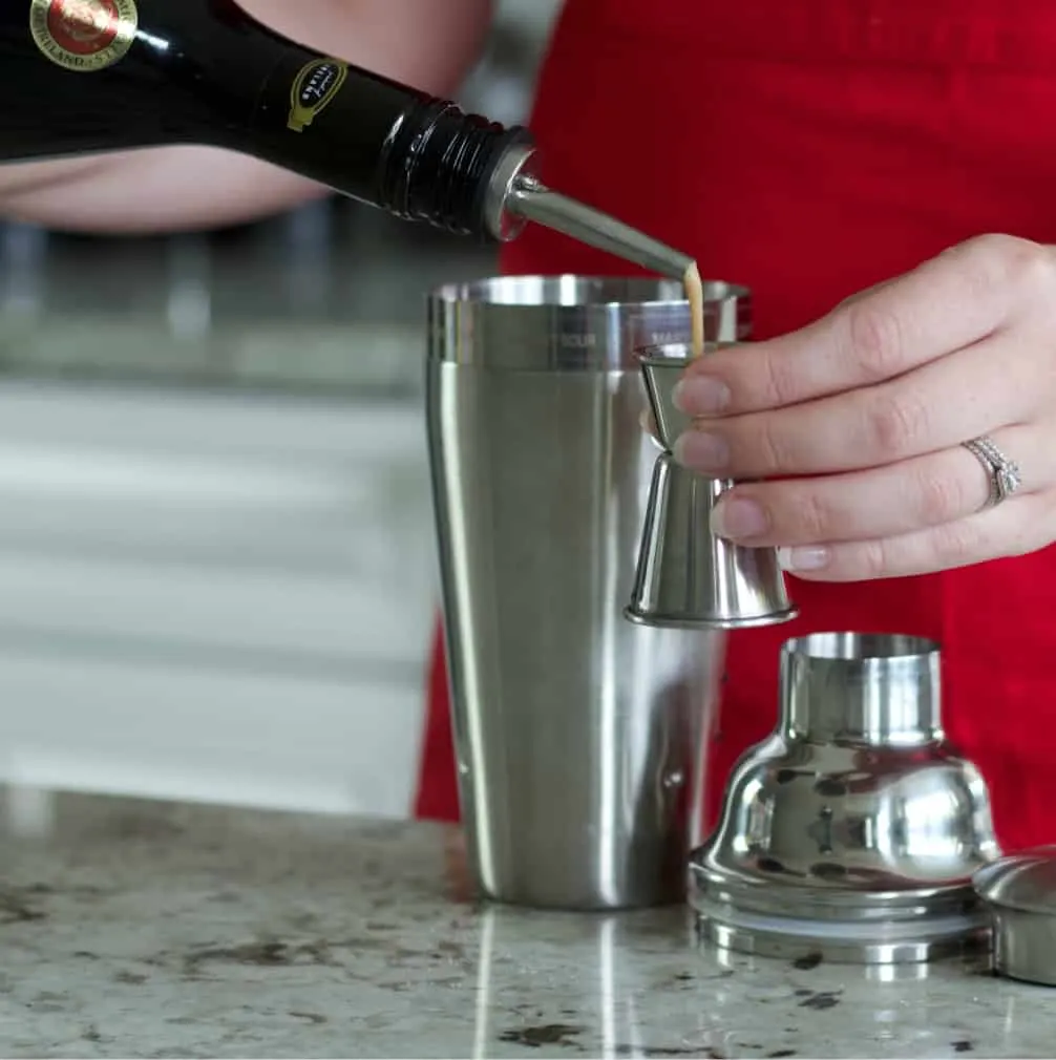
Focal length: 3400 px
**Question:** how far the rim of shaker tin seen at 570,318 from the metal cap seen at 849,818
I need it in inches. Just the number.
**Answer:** 6.1

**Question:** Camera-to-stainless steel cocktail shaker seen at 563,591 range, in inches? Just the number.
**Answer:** 37.6

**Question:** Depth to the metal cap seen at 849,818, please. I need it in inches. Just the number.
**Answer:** 35.8

